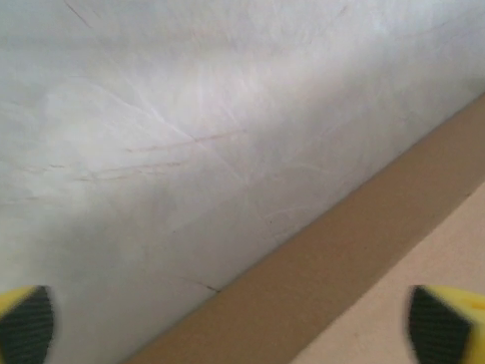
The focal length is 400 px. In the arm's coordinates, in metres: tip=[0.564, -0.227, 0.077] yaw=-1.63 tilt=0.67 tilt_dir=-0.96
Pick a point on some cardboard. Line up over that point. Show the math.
Cardboard: pixel (232, 346)
Spot straight below the gripper: (151, 253)
Error right in the picture ≈ 0.011 m
Error up in the picture ≈ -0.020 m
Picture right, in the arm's axes = (cos(yaw), sin(yaw)) = (cos(-1.63), sin(-1.63)) = (-0.059, -0.998)
Picture up, in the arm's axes = (-sin(yaw), cos(yaw)) = (0.998, -0.059)
Move = error right * picture right + error up * picture up = 0.011 * (-0.059, -0.998) + (-0.020) * (0.998, -0.059) = (-0.021, -0.010) m
Target = tip + move = (0.564, -0.227) + (-0.021, -0.010) = (0.543, -0.237) m
Length of the move = sqrt((-0.021)^2 + (-0.010)^2) = 0.023 m
Lined up already (within 0.02 m)? 0.023 >= 0.02, so no
